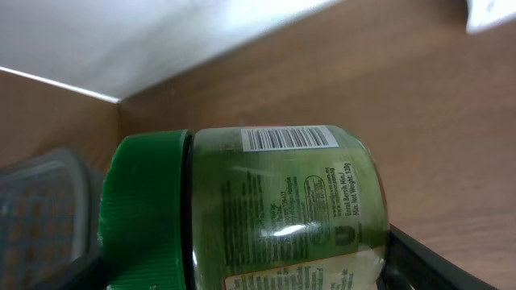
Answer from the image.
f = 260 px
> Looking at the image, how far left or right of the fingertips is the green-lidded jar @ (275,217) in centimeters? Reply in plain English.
0.6 centimeters to the right or so.
